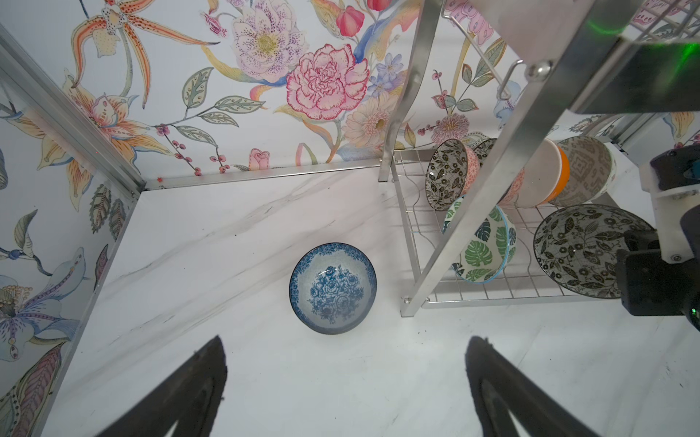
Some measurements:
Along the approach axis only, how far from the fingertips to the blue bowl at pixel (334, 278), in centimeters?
about 23.2 centimeters
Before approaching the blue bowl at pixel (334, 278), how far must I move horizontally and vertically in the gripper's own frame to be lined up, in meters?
left by 0.019 meters, then down by 0.167 meters
